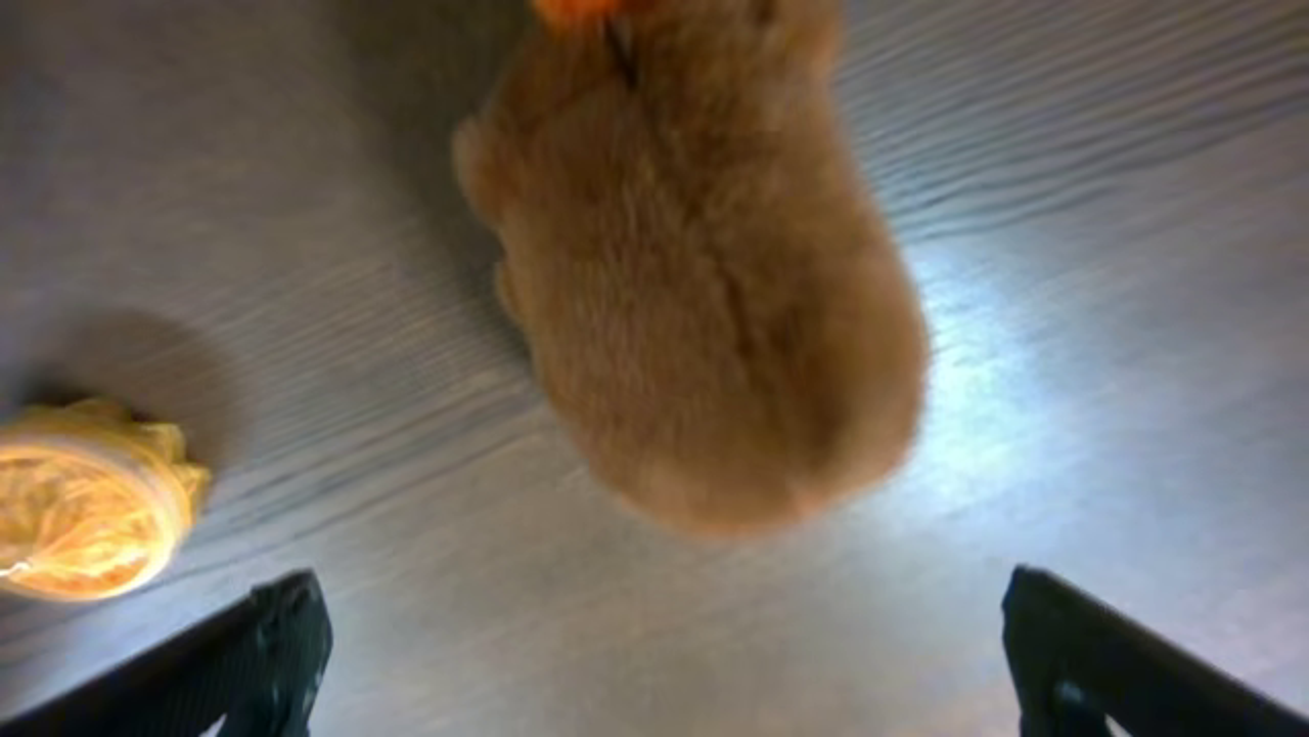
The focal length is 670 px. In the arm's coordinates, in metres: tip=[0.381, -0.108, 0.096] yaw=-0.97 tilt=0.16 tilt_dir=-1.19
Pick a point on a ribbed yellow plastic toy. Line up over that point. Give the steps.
Ribbed yellow plastic toy: pixel (103, 488)
Where the gripper would land: (621, 475)
Gap right in the image ≈ -0.124 m
Gap up in the image ≈ -0.028 m
Image right, in the arm's axes = (cos(yaw), sin(yaw)) = (cos(-0.97), sin(-0.97)) = (0.565, -0.825)
Image up, in the arm's axes = (-sin(yaw), cos(yaw)) = (0.825, 0.565)
Move = gap right * image right + gap up * image up = -0.124 * (0.565, -0.825) + (-0.028) * (0.825, 0.565) = (-0.093, 0.086) m
New position = tip + move = (0.381, -0.108) + (-0.093, 0.086) = (0.288, -0.022) m
Distance to move = sqrt((-0.093)^2 + 0.086^2) = 0.127 m
Lined up already (within 0.02 m)? 0.127 >= 0.02, so no
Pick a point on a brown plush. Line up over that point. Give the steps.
Brown plush: pixel (710, 297)
Where the gripper would land: (621, 475)
Gap right in the image ≈ 0.014 m
Gap up in the image ≈ 0.038 m
Image right, in the arm's axes = (cos(yaw), sin(yaw)) = (cos(-0.97), sin(-0.97)) = (0.565, -0.825)
Image up, in the arm's axes = (-sin(yaw), cos(yaw)) = (0.825, 0.565)
Move = gap right * image right + gap up * image up = 0.014 * (0.565, -0.825) + 0.038 * (0.825, 0.565) = (0.039, 0.010) m
New position = tip + move = (0.381, -0.108) + (0.039, 0.010) = (0.420, -0.098) m
Distance to move = sqrt(0.039^2 + 0.010^2) = 0.040 m
Lined up already (within 0.02 m)? 0.040 >= 0.02, so no
